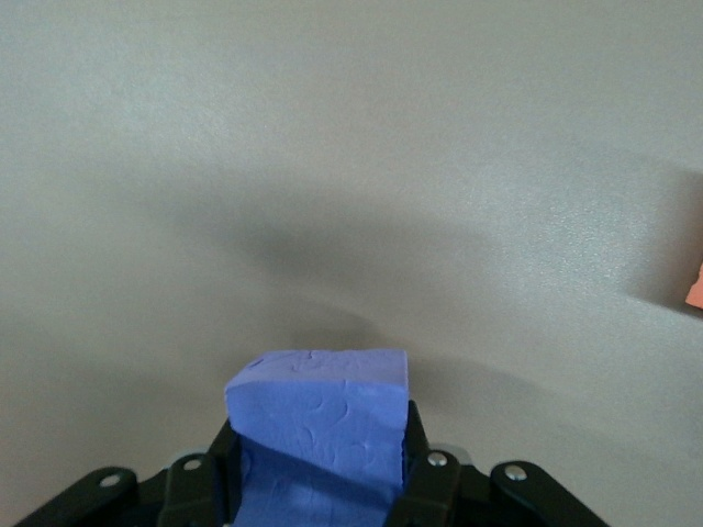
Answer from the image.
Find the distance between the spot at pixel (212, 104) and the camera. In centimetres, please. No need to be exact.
Roughly 24 centimetres
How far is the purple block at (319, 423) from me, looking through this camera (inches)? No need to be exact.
Roughly 5 inches
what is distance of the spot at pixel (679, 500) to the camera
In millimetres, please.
Roughly 203 millimetres
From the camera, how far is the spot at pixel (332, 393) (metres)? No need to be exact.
Roughly 0.13 metres
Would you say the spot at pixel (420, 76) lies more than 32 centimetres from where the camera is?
No
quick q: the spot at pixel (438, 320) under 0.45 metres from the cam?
Yes
